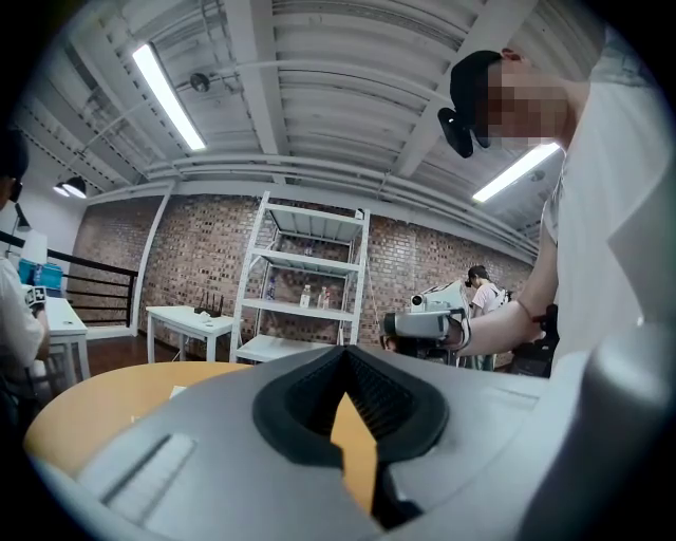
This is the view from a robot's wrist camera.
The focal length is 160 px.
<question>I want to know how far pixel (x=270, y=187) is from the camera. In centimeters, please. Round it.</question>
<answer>218 centimeters</answer>
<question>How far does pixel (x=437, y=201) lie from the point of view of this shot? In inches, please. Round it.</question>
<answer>86 inches</answer>
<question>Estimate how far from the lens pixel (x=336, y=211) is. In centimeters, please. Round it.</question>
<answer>230 centimeters</answer>
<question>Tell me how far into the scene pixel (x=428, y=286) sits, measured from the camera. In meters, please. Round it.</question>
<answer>2.31 meters</answer>
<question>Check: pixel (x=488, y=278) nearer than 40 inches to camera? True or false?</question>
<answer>false</answer>
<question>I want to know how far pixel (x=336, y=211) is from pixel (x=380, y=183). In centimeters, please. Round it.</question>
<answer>76 centimeters</answer>
